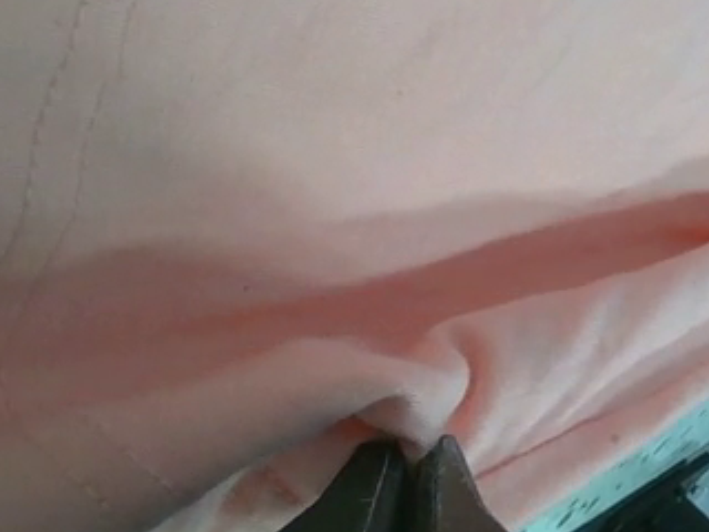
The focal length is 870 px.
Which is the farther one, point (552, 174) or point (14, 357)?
point (552, 174)

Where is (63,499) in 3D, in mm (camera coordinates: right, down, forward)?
(-42, 34, 130)

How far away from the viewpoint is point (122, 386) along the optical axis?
136 mm

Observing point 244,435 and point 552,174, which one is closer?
point 244,435

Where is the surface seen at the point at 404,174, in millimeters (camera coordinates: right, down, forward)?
(10, -18, 170)

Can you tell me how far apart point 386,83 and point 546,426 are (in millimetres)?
93

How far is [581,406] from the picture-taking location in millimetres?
203

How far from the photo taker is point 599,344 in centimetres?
20.1

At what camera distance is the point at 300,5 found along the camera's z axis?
0.414ft

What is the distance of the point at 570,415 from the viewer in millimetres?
203

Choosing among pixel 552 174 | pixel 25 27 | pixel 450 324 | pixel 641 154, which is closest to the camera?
pixel 25 27

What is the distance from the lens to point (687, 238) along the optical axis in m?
0.280

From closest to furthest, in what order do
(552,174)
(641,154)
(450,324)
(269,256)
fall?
(269,256) < (450,324) < (552,174) < (641,154)

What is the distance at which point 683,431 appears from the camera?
2.007 feet

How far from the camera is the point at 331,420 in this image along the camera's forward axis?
14.4 cm

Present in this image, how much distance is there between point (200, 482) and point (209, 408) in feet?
0.039

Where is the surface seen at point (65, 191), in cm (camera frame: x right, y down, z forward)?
(-3.8, -1.0, 12.0)

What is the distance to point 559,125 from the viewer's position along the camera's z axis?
0.649 ft

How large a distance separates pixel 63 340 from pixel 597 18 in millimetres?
122

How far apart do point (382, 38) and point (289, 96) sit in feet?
0.061

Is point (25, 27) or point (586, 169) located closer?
point (25, 27)

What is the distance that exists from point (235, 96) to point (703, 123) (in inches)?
6.67

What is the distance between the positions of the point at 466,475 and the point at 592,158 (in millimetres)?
125
